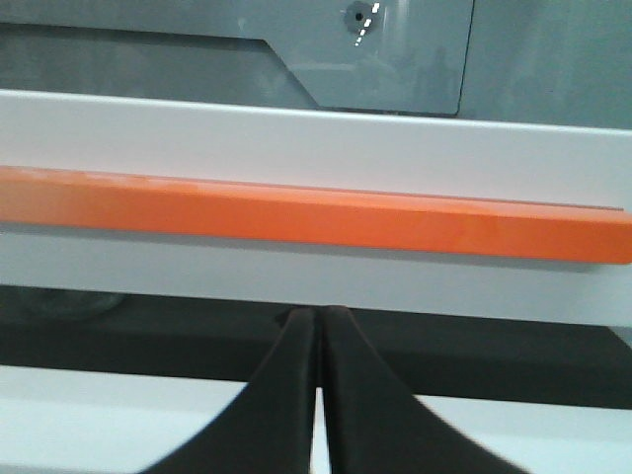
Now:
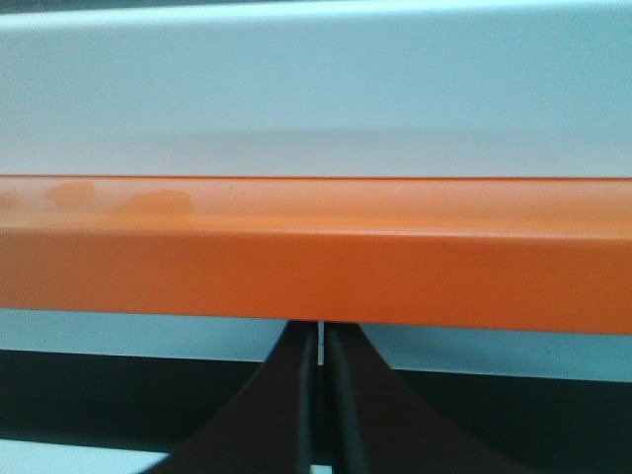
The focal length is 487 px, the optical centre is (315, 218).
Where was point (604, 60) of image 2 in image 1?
[356, 140]
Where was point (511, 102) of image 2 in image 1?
[326, 154]
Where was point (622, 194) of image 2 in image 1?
[370, 194]
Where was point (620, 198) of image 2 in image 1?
[368, 195]
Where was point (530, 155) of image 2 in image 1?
[336, 178]
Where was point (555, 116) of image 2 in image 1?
[343, 161]
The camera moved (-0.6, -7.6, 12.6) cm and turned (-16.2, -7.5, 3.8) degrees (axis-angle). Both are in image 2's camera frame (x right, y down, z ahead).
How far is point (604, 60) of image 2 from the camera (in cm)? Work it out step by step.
Match in image 1: (356, 140)
Lens distortion: small
Corrected for the turn = (356, 140) rotated by (16.2, 7.5, -3.8) degrees = (418, -21)
Disparity in x = 418 - 604 = -186 px
Pixels from centre = 418 - 315 = 103 px
Depth = (focal length × move right - pixels from centre × move ahead) / disparity = (487 × (-0.6) - 103 × 12.6) / (-186) = (-292.2 - 1297.8) / (-186) = -1590 / (-186) = 8.5 cm
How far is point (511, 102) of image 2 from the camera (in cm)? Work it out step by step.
Match in image 1: (326, 154)
Lens distortion: small
Corrected for the turn = (326, 154) rotated by (16.2, 7.5, -3.8) degrees = (385, 0)
Disparity in x = 385 - 511 = -126 px
Pixels from centre = 385 - 315 = 70 px
Depth = (focal length × move right - pixels from centre × move ahead) / disparity = (487 × (-0.6) - 70 × 12.6) / (-126) = (-292.2 - 882) / (-126) = -1174.2 / (-126) = 9.3 cm
